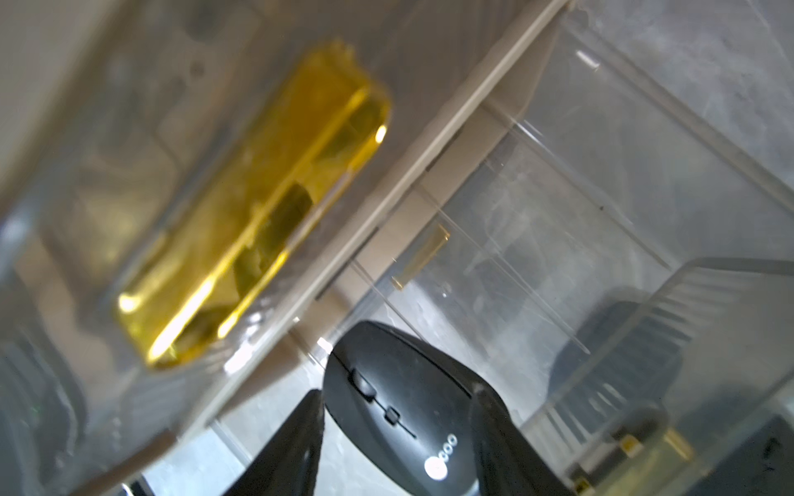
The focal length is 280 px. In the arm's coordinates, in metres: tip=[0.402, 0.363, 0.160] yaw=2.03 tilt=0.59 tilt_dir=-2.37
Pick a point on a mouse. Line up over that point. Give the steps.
Mouse: pixel (398, 389)
Going straight down, the gripper lands at: (412, 371)
Gap right in the image ~ -0.006 m
Gap up in the image ~ -0.008 m
Image right, in the arm's axes = (cos(yaw), sin(yaw)) = (cos(2.03), sin(2.03)) = (-0.443, 0.896)
Image up, in the arm's axes = (-sin(yaw), cos(yaw)) = (-0.896, -0.443)
Move = gap right * image right + gap up * image up = -0.006 * (-0.443, 0.896) + (-0.008) * (-0.896, -0.443) = (0.010, -0.002) m
Target = tip + move = (0.402, 0.363) + (0.010, -0.002) = (0.412, 0.361) m
Distance to move = sqrt(0.010**2 + (-0.002)**2) = 0.010 m
Lined up to begin with (within 0.02 m)? 0.010 < 0.02, so yes
